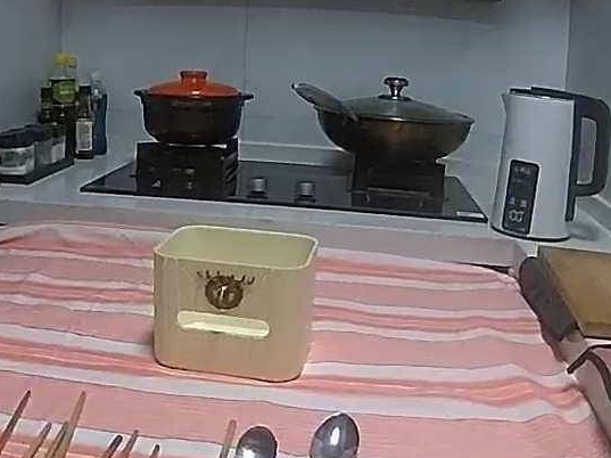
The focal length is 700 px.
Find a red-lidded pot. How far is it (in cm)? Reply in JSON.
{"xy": [184, 112], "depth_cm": 138.7}
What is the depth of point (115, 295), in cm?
94.0
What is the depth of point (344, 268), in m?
1.076
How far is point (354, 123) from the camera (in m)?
1.282
